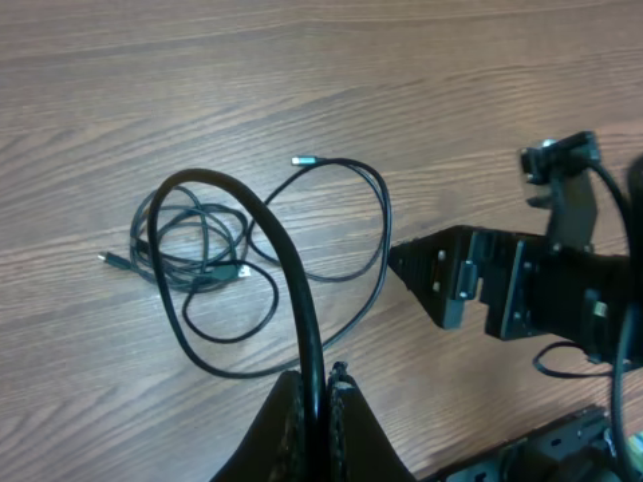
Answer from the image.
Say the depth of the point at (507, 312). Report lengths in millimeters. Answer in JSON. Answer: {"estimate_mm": 263}
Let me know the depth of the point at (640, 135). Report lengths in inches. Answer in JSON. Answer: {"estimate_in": 27}
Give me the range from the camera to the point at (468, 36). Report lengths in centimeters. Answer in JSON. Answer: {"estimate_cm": 63}
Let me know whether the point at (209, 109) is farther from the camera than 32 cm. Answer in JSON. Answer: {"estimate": true}
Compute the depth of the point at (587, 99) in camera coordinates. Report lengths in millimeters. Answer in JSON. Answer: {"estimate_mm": 668}
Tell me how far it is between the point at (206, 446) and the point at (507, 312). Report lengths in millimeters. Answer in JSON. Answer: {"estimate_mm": 352}
